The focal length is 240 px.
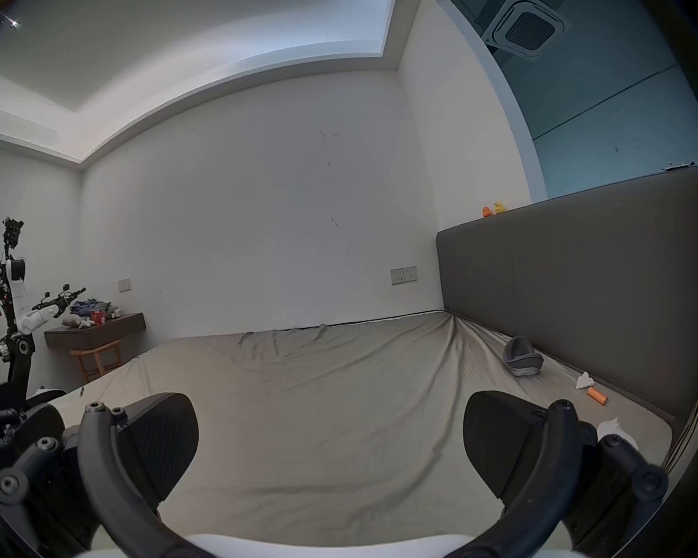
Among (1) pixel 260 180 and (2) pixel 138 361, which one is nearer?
(2) pixel 138 361

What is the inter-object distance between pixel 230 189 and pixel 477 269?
155.2cm

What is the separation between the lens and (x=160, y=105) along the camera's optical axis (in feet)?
3.79

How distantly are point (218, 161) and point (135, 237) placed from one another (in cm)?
92.7

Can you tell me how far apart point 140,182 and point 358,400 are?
2.19 metres

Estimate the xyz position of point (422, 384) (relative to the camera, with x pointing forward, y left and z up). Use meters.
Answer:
(0.643, -0.223, -0.313)

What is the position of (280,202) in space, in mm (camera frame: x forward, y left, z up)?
(1418, 430, 488)

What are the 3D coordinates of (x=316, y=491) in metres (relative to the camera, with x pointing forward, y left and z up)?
(0.310, 0.049, -0.382)

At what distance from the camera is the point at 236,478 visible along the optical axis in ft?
1.07

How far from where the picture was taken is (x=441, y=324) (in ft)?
3.86

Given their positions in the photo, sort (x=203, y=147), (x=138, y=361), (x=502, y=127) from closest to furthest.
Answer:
(x=502, y=127), (x=138, y=361), (x=203, y=147)

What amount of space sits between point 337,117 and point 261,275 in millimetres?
1196

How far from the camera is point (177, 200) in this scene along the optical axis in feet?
4.48

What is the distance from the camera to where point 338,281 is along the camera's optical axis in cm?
146.7

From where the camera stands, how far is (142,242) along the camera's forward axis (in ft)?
4.47

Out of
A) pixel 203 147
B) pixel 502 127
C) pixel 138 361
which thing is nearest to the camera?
pixel 502 127

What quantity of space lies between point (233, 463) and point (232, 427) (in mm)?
146

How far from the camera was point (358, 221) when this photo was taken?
4.758ft

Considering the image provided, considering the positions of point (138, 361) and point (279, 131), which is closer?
point (138, 361)

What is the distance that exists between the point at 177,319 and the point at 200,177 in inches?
41.51

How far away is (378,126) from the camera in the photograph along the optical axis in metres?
1.41

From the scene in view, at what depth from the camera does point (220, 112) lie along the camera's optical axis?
1.34m

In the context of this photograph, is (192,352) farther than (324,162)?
No
